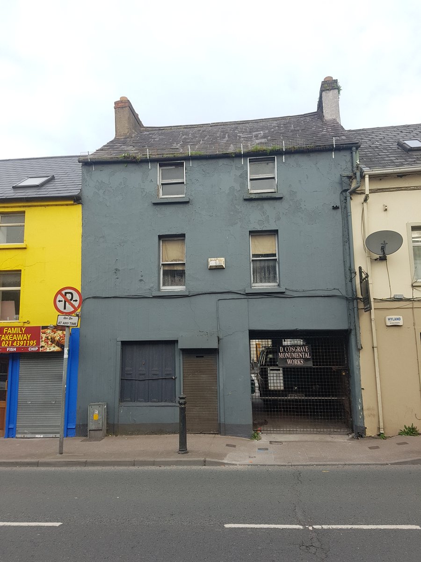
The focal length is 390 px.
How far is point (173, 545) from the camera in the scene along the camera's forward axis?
15.0 ft

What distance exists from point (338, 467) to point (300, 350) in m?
3.48

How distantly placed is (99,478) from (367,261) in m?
8.25

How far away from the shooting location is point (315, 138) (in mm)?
11797

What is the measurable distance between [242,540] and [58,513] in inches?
107

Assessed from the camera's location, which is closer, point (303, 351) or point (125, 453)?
point (125, 453)

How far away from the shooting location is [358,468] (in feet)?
25.7

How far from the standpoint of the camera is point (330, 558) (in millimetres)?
4250

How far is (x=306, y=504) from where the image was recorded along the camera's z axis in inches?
229

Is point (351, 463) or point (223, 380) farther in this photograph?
point (223, 380)

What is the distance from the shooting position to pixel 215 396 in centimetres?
1062

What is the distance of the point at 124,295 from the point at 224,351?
10.6 ft

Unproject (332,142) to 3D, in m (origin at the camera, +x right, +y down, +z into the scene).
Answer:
(3.50, -3.97, 11.28)

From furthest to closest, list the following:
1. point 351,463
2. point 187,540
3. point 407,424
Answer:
1. point 407,424
2. point 351,463
3. point 187,540

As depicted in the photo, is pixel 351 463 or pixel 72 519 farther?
pixel 351 463

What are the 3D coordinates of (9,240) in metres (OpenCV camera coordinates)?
(-6.17, -1.24, 12.04)

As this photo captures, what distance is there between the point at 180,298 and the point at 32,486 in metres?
5.66

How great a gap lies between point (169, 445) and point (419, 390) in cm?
647

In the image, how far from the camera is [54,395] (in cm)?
1110

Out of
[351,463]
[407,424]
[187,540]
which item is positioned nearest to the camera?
[187,540]

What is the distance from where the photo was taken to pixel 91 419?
10.3m

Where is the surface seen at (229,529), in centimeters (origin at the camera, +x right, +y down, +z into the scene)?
(25, 314, 496)

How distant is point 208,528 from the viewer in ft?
16.4
